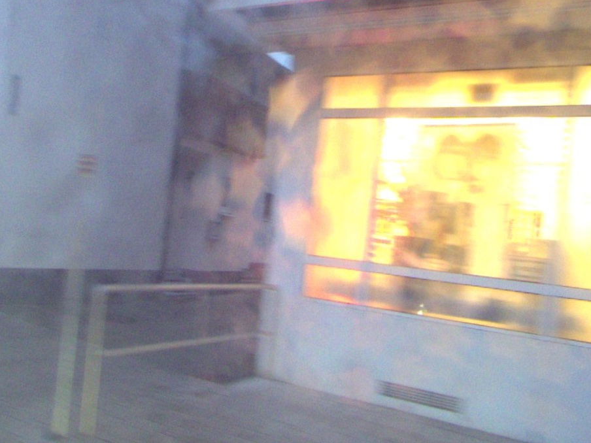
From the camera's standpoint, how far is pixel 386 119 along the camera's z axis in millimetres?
5893

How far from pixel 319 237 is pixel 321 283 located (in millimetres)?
431

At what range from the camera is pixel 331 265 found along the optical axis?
6053mm

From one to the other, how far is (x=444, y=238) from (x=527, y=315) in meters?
0.88

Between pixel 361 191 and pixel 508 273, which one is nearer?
pixel 508 273

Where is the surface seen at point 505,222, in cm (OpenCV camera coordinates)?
(169, 1, 543)

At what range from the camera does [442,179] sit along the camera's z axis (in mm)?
5703

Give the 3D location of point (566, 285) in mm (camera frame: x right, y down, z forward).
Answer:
(2072, 482, 5185)

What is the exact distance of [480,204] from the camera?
218 inches

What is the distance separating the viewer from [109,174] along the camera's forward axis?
10263mm

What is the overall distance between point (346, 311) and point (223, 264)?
8375 mm

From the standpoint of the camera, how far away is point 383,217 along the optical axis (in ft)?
20.2

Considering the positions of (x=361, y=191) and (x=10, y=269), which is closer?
(x=361, y=191)

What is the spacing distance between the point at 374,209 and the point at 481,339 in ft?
4.61

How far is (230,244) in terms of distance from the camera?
1424 cm

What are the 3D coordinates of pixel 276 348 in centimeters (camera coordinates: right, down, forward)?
(-18, 118, 620)

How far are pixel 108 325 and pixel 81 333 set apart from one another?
2.86 feet

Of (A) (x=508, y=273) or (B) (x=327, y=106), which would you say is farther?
(B) (x=327, y=106)

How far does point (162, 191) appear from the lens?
11620mm

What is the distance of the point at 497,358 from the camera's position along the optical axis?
5278mm

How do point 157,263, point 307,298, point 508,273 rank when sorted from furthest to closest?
point 157,263
point 307,298
point 508,273

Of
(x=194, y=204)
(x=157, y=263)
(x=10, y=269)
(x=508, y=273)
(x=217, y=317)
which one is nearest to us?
(x=508, y=273)

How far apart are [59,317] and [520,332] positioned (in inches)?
231
